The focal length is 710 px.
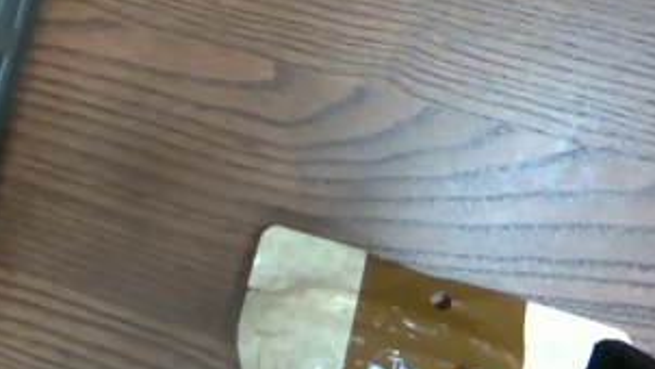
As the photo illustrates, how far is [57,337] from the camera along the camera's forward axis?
307mm

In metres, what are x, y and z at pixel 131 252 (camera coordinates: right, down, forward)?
(-0.087, 0.030, 0.307)

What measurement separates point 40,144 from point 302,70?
0.123m

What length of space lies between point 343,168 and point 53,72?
13.8 cm

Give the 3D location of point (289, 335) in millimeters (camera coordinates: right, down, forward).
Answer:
(-16, 60, 288)

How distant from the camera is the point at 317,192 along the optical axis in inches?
12.10

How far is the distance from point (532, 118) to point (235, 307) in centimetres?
14.9

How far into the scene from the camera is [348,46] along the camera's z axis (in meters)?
0.306

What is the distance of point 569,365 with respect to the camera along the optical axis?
0.994 feet

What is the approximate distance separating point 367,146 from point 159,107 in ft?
0.304

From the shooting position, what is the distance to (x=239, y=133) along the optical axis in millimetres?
306

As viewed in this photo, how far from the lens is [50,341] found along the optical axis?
0.307 metres

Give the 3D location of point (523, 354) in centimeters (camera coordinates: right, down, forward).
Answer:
(7.6, 6.6, 29.8)

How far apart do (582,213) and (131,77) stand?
200mm

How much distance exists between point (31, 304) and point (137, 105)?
10.2 cm

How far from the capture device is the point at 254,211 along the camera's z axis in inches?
12.09

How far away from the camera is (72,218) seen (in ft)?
1.005

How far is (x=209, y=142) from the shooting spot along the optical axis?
1.005 ft
